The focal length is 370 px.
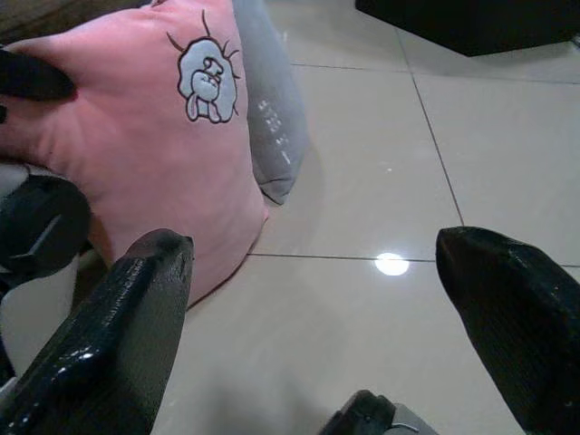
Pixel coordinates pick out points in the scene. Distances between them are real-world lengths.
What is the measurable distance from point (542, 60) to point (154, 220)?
1016mm

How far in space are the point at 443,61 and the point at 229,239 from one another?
0.726 meters

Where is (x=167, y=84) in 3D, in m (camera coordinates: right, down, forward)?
(-0.113, -0.121, 0.338)

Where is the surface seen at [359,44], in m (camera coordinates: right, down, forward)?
(0.171, -0.420, 0.902)

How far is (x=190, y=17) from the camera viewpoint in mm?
349

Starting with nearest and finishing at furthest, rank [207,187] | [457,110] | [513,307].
[513,307] → [207,187] → [457,110]

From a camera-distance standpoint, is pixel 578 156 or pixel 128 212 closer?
pixel 128 212

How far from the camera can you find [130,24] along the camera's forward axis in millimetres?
311

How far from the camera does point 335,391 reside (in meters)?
0.455

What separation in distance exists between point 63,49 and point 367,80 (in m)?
0.671

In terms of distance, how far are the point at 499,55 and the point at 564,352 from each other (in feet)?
3.512

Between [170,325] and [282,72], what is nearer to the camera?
[170,325]

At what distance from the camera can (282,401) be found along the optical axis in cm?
44.7

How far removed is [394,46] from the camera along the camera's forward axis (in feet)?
2.978

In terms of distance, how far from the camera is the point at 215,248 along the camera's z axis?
18.77 inches

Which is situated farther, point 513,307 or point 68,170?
point 68,170

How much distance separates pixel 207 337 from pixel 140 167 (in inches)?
9.76

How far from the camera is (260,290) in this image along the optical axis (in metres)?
0.527

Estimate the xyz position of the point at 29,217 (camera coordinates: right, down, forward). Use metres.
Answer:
(-0.188, 0.002, 0.265)

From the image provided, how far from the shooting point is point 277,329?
497mm

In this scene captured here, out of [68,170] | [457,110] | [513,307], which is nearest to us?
[513,307]

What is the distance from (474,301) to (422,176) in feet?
2.091

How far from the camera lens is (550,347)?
0.204 ft
